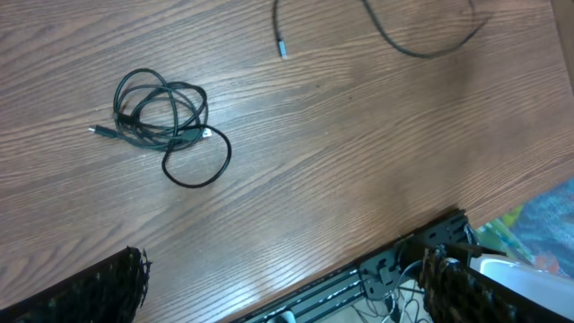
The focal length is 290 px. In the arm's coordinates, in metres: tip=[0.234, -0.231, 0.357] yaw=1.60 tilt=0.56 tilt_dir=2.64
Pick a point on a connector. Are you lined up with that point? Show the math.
Connector: pixel (100, 130)
Going straight down, the gripper lands at: (213, 188)
Gap right in the image ≈ -0.153 m
Gap up in the image ≈ 0.081 m
Image right, in the arm's axes = (cos(yaw), sin(yaw)) = (cos(1.60), sin(1.60)) = (-0.029, 1.000)
Image up, in the arm's axes = (-sin(yaw), cos(yaw)) = (-1.000, -0.029)
Move = gap right × image right + gap up × image up = -0.153 × (-0.029, 1.000) + 0.081 × (-1.000, -0.029) = (-0.077, -0.155) m
New position = tip + move = (0.234, -0.231) + (-0.077, -0.155) = (0.157, -0.386) m
Distance to move = √((-0.077)² + (-0.155)²) = 0.173 m
Lined up (within 0.02 m)? 0.173 ≥ 0.02, so no
